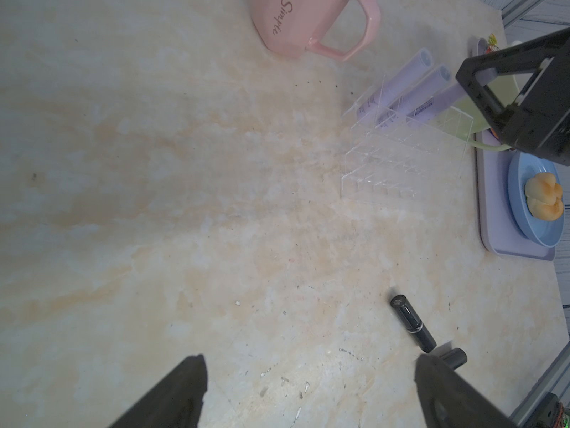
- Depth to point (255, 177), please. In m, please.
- about 0.230 m
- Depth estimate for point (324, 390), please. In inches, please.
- about 8.8 in
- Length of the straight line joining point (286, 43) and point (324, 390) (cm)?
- about 31.6 cm
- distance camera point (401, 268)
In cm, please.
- about 28.8 cm
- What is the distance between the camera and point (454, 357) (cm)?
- about 28.3 cm
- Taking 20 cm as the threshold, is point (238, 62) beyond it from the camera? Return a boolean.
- true
